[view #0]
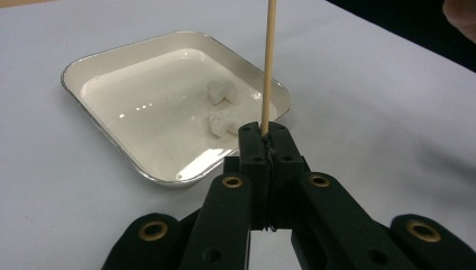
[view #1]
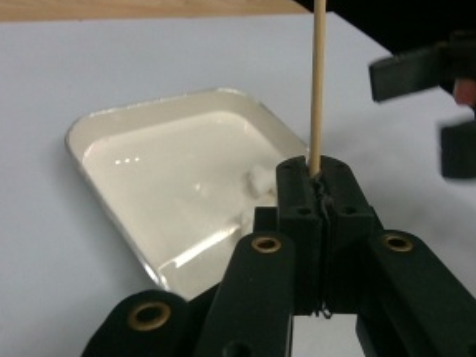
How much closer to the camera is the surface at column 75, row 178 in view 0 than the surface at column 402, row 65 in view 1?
44mm.

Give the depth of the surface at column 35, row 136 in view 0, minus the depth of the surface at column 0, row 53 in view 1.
-113mm.

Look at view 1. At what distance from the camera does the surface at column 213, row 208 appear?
Approx. 230mm.

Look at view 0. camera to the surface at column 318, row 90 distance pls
Approx. 273mm.

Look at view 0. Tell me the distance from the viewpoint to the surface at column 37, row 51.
Approx. 225mm.

